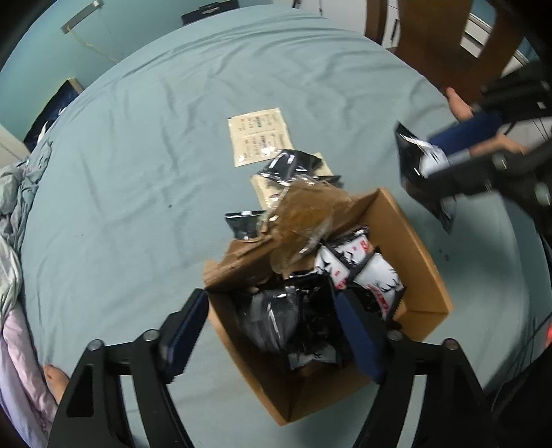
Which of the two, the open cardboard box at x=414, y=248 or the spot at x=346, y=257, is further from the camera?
The spot at x=346, y=257 is deeper.
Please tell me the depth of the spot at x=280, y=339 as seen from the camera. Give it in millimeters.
163 millimeters or so.
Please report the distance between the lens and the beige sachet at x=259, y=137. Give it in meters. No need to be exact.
Depth: 0.27 meters.
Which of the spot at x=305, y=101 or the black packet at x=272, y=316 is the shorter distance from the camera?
That's the black packet at x=272, y=316.
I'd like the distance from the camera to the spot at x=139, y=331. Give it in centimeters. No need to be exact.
About 21 centimeters from the camera.
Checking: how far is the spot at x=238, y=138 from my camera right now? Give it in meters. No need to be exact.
The spot at x=238, y=138 sits about 0.27 meters away.
